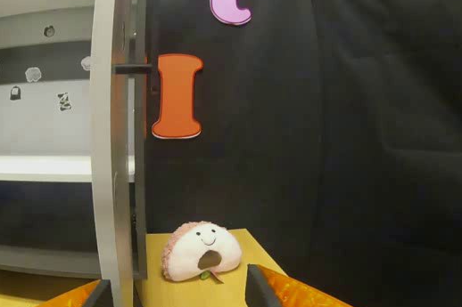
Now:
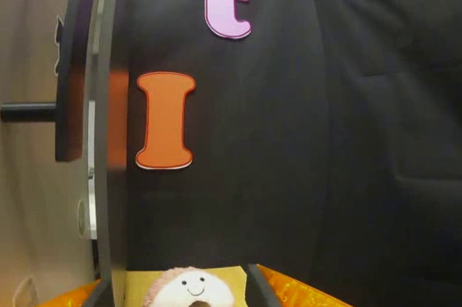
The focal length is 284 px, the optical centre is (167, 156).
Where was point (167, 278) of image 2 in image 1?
[183, 230]
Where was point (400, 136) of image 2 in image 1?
[386, 111]
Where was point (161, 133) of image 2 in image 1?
[174, 106]
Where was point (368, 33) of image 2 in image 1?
[358, 19]
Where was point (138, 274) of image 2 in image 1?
[155, 236]
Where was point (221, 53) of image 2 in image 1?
[225, 37]
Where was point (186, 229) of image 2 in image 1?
[197, 192]
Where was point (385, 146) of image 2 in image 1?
[373, 120]
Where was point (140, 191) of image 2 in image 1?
[155, 159]
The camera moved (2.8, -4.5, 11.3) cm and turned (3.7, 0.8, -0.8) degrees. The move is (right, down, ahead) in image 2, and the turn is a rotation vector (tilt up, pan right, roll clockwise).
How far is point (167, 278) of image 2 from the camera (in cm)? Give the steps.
Match in image 1: (183, 230)
Lens distortion: too large to triangulate
Depth: about 56.6 cm
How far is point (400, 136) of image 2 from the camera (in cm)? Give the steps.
Match in image 1: (386, 111)
Lens distortion: too large to triangulate
Depth: about 62.6 cm
